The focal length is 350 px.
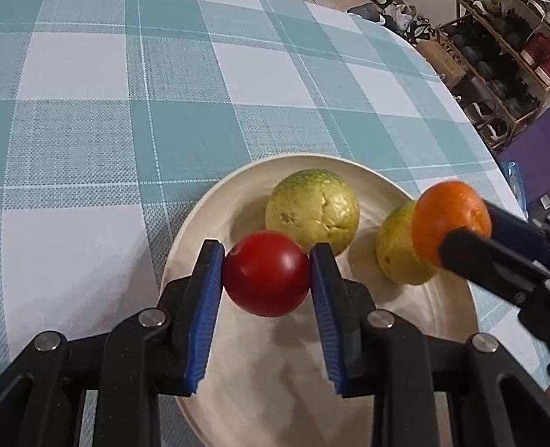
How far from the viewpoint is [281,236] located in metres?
0.131

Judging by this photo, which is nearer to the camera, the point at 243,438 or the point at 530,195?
the point at 243,438

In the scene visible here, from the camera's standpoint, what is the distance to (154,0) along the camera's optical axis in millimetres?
295

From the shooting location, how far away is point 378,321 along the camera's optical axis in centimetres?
8.7

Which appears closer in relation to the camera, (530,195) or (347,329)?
(347,329)

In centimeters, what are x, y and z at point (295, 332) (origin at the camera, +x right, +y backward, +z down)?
(1.2, -20.1, 6.5)

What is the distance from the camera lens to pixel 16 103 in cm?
18.5

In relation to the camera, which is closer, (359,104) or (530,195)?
(359,104)

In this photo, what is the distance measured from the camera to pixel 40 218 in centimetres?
16.9

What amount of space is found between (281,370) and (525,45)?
6.374 feet

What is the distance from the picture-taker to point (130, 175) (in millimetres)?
207

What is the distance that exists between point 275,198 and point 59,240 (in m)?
0.126

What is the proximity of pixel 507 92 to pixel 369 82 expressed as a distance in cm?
162.7

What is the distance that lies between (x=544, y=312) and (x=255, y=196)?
0.176m

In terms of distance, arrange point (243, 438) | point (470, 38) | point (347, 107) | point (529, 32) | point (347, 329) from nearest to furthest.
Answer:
1. point (347, 329)
2. point (243, 438)
3. point (347, 107)
4. point (529, 32)
5. point (470, 38)

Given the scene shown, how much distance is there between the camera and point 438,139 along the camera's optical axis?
0.398 metres

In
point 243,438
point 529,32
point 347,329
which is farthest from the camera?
point 529,32

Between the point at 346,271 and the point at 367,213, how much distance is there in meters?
0.055

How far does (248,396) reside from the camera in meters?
0.171

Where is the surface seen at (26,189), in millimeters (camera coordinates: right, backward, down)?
(-147, -170, -14)

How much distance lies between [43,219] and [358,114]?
0.297m

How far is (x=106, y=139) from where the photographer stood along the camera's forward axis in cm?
21.0

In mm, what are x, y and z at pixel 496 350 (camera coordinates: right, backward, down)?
(54, -71, 34)
